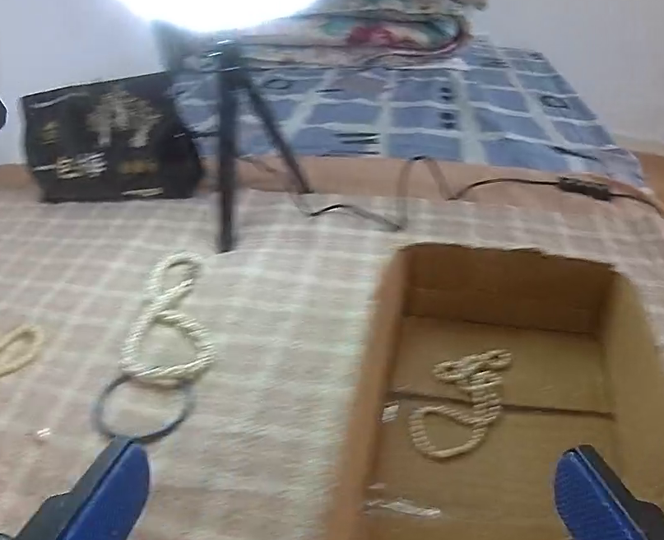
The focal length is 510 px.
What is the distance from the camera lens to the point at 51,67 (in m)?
0.794

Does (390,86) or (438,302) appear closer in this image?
(438,302)

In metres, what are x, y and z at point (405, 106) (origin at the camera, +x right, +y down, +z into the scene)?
(0.132, -0.301, 0.891)

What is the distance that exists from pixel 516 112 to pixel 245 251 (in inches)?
25.72

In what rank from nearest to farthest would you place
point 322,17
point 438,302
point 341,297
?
point 438,302 < point 341,297 < point 322,17

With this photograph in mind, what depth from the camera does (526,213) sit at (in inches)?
20.12

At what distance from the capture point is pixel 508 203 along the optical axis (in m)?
0.532

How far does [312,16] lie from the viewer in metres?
1.097

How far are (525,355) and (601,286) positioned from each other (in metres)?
0.076

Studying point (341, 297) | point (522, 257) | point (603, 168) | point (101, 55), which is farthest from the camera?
point (101, 55)

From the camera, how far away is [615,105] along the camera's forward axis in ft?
4.905

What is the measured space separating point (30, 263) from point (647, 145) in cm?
186.1

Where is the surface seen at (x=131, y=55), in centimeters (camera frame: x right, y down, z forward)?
(-47.2, -50.6, 105.0)

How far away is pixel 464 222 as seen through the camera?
501mm

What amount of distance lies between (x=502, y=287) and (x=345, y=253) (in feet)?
0.528

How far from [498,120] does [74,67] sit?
0.813 meters

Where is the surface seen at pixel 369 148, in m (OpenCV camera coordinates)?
(0.054, -0.175, 0.717)

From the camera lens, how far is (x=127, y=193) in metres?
0.574

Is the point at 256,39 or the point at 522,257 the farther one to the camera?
the point at 256,39

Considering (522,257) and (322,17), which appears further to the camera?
(322,17)

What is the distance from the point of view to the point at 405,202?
538 mm

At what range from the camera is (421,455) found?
0.915ft

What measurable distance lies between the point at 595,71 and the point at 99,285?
163.9 cm
